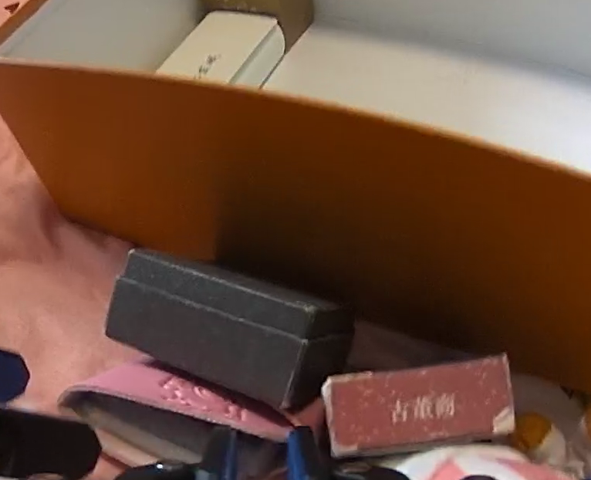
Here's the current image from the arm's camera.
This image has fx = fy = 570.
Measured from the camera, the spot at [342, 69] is 34.8 centimetres away.
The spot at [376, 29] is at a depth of 36.9 centimetres.
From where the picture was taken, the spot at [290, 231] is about 21.7 centimetres away.
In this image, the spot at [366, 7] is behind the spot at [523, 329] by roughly 16.2 centimetres.
